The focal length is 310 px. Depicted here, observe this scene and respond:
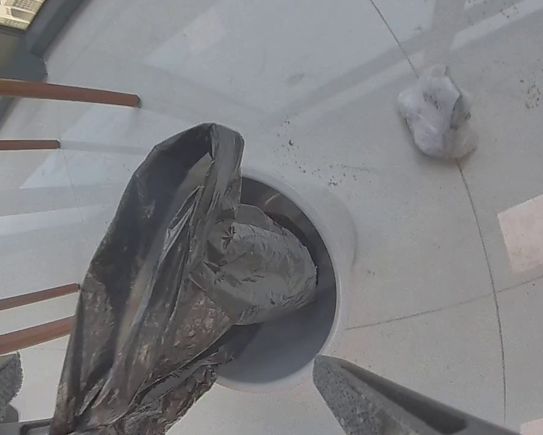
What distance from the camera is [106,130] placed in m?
0.643

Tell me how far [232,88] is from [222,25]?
0.408ft

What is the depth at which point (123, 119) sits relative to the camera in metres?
0.620

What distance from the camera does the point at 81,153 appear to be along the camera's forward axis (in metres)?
0.684

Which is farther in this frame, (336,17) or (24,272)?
(24,272)

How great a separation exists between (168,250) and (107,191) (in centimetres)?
65.0

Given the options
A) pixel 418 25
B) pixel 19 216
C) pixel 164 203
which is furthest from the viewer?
pixel 19 216

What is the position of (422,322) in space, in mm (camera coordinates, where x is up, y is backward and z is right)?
(-152, -455, 233)

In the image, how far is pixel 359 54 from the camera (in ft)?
1.451

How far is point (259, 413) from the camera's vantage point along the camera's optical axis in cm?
56.8

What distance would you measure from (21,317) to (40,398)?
42.2 centimetres

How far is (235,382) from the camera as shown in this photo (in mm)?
301

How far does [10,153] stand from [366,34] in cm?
117.2

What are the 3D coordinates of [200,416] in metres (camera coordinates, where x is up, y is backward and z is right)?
(-0.459, -0.628, -0.136)

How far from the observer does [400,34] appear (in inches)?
16.42

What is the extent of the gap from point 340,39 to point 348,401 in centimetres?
49.7

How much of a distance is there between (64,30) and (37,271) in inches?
31.66

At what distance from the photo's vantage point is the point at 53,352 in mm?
879

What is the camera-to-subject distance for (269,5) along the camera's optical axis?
474 millimetres

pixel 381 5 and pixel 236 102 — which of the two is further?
pixel 236 102

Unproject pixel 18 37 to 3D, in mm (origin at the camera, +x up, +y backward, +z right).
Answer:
(558, -625, -713)

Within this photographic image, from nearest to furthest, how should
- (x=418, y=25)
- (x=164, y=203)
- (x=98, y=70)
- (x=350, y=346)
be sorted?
(x=164, y=203)
(x=418, y=25)
(x=350, y=346)
(x=98, y=70)
